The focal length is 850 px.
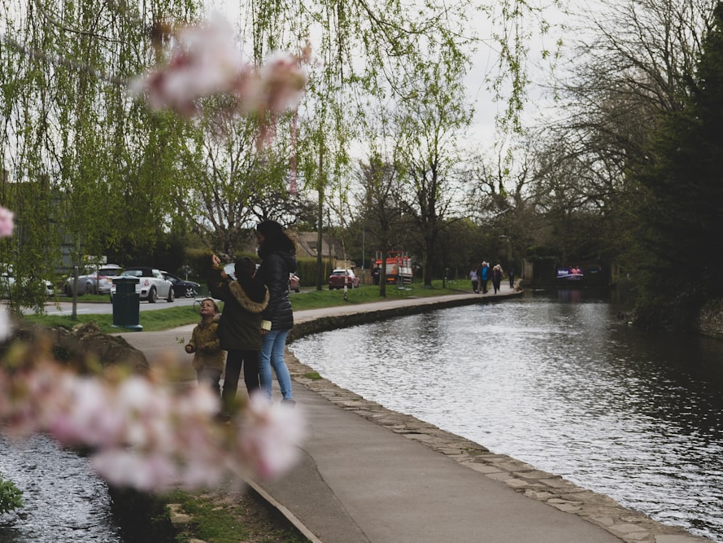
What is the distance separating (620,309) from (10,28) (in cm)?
3339

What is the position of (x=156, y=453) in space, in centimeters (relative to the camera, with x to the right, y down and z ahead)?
(-27, 24, 110)

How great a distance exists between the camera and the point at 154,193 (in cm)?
668

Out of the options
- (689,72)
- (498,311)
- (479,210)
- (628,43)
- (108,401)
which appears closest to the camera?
(108,401)

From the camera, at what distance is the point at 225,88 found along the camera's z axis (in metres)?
2.18

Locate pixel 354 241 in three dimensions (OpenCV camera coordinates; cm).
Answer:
(-56, -261, 7331)

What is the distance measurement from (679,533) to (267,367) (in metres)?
4.68

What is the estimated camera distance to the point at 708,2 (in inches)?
1115

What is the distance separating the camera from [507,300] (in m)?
45.5

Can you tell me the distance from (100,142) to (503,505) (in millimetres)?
3960

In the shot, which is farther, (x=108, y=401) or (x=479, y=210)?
(x=479, y=210)

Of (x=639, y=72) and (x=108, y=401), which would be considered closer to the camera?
(x=108, y=401)

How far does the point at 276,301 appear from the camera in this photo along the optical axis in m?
9.07

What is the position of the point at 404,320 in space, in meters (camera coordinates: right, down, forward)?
(1.58, 1.78, 30.93)

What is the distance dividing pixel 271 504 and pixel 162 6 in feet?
11.6

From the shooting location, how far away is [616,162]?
32961 mm

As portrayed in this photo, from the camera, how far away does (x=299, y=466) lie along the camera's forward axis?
7.07m

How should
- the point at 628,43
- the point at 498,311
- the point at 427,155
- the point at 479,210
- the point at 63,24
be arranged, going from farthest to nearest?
the point at 479,210, the point at 427,155, the point at 498,311, the point at 628,43, the point at 63,24

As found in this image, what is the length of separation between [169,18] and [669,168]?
20983 mm

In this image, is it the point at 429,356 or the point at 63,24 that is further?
the point at 429,356

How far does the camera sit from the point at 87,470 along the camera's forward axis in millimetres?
8579

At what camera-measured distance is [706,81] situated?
23.1 m

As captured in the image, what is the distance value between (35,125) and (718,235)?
69.3 feet
